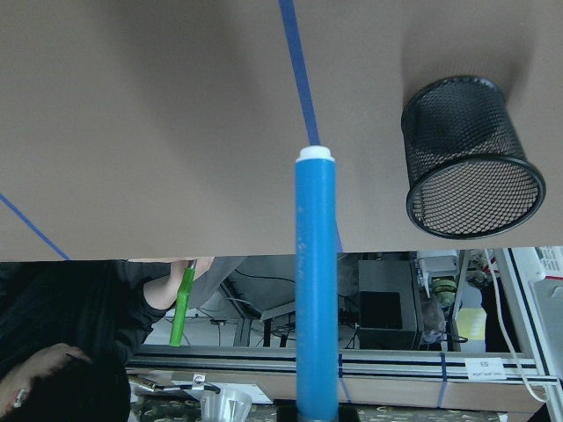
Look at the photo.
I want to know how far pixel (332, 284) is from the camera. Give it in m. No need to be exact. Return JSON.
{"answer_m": 0.13}
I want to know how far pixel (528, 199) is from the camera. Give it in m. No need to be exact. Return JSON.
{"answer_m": 0.29}
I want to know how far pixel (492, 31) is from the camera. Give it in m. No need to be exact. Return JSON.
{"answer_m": 0.29}
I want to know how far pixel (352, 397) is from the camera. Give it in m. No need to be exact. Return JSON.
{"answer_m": 1.13}
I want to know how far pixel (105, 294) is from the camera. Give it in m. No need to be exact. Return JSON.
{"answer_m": 1.03}
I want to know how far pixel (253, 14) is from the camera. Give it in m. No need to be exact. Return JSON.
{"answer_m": 0.30}
